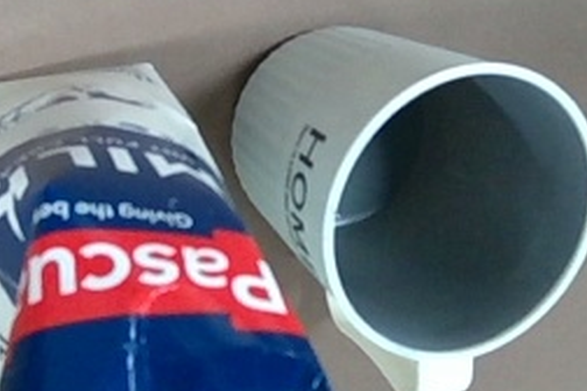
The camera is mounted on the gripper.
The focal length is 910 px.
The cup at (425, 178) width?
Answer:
76 millimetres.
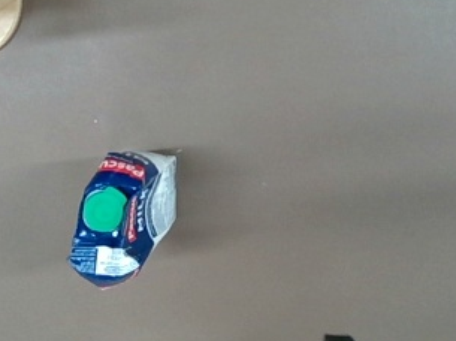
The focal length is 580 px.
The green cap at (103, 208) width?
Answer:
32 millimetres.
